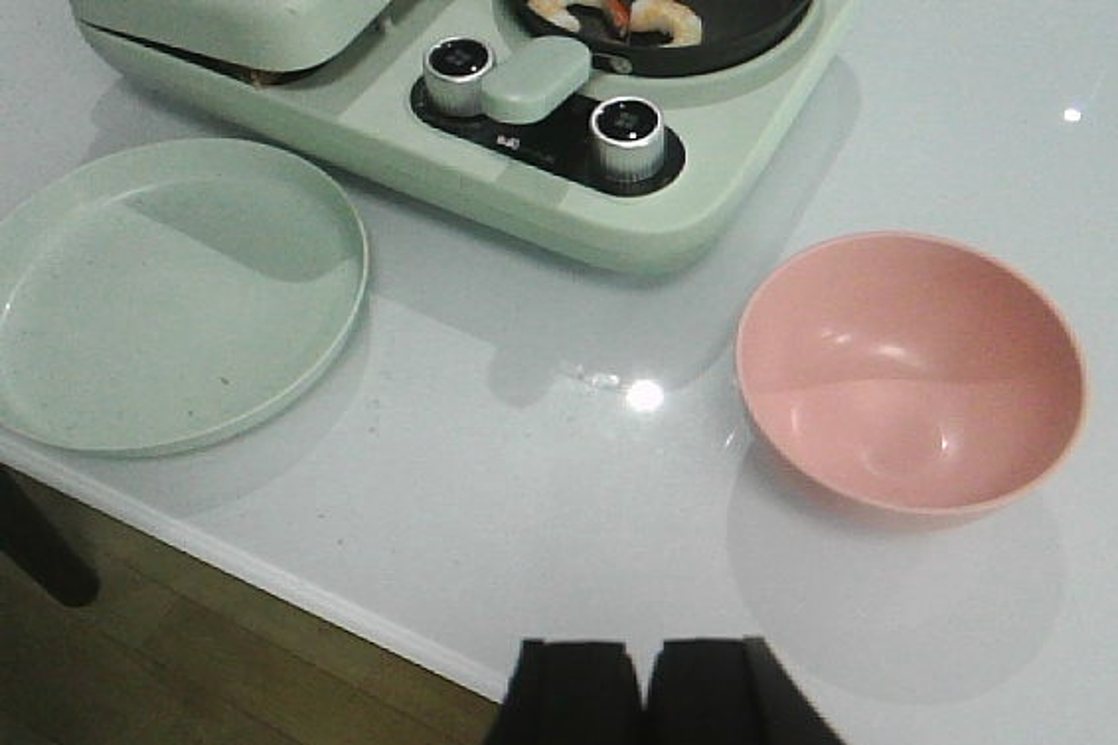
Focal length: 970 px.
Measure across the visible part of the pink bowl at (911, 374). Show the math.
True size ≈ 13.1 cm
Edge pixels: (739, 374), (1083, 374)
Size in pixels = 1083 − 739 = 344 px
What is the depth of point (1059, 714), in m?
0.367
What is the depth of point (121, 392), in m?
0.437
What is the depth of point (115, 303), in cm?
46.3
